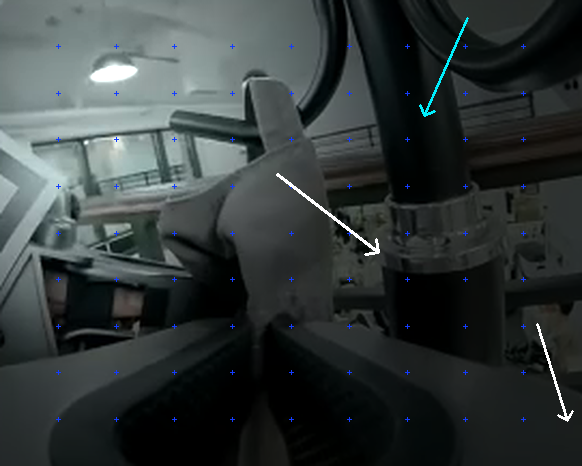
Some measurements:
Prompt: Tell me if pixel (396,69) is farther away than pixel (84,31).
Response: nope

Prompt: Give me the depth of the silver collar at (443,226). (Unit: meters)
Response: That's 0.11 m.

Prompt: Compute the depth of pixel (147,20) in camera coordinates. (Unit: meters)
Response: Roughly 3.35 m from the viewpoint.

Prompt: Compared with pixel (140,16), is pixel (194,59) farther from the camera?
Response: yep

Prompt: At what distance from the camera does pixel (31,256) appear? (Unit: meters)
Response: The camera is 0.11 m from pixel (31,256).

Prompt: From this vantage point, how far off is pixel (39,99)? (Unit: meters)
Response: About 3.19 m from the camera.

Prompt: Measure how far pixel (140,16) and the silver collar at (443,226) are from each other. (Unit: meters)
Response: 4.59 m or so.

